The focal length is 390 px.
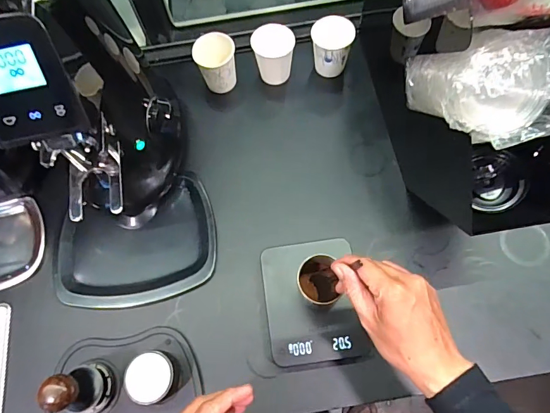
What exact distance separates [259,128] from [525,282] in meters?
0.46

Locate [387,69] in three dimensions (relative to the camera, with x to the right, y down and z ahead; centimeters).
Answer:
(20.5, -25.0, 71.9)

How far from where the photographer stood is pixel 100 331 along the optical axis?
57.2 cm

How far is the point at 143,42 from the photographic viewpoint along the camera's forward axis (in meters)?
0.73

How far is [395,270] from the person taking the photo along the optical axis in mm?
394

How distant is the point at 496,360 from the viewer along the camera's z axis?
1.721 ft

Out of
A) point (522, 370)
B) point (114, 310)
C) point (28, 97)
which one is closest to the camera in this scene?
point (28, 97)

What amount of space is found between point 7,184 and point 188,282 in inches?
12.65

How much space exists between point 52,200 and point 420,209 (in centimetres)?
58.2

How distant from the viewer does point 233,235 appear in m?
0.60

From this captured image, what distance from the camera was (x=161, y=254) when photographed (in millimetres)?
622

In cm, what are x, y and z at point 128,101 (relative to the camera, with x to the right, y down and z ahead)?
(-20.1, -14.4, 53.9)

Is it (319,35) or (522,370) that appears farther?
(319,35)

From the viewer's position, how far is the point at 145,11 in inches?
26.67

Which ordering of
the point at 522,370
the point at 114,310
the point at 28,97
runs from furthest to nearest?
the point at 114,310, the point at 522,370, the point at 28,97

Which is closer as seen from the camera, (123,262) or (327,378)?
(327,378)

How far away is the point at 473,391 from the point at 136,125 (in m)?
0.51

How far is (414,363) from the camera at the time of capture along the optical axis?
0.36 m

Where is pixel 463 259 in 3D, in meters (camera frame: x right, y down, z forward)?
(0.271, 0.076, 0.567)

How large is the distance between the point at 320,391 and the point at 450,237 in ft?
0.93

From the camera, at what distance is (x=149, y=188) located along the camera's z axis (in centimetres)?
60.5

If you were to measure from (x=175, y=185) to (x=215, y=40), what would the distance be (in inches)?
9.41

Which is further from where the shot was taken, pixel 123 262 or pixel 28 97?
pixel 123 262
